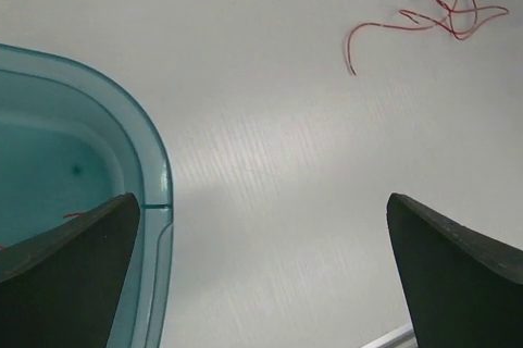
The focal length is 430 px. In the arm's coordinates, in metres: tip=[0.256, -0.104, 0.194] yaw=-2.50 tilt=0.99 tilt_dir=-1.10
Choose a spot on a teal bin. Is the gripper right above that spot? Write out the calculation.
Teal bin: at (29, 137)
Where the gripper would land: (201, 195)
Gap right in the image: about -0.121 m
Gap up in the image: about 0.040 m
Image right, in the arm's axes = (cos(yaw), sin(yaw)) = (cos(-2.50), sin(-2.50)) = (-0.801, -0.598)
Image up, in the arm's axes = (-sin(yaw), cos(yaw)) = (0.598, -0.801)
Move = gap right * image right + gap up * image up = -0.121 * (-0.801, -0.598) + 0.040 * (0.598, -0.801) = (0.121, 0.040) m
Target = tip + move = (0.256, -0.104) + (0.121, 0.040) = (0.377, -0.064) m
Length of the move = sqrt(0.121^2 + 0.040^2) = 0.127 m
Lined up (within 0.02 m)? 0.127 >= 0.02, so no
